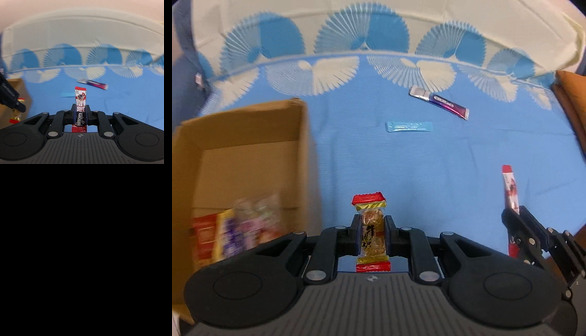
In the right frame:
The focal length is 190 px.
The camera depth at the cardboard box at pixel <250, 155> is 31 centimeters.
Seen from the camera, the spot at pixel <359, 56> lies at a depth of 47 centimeters.
From where the picture was taken, the peanut nougat candy at pixel <371, 234> is about 14 centimeters away.
The depth of the blue cloth at pixel <430, 168> is 36 centimeters.
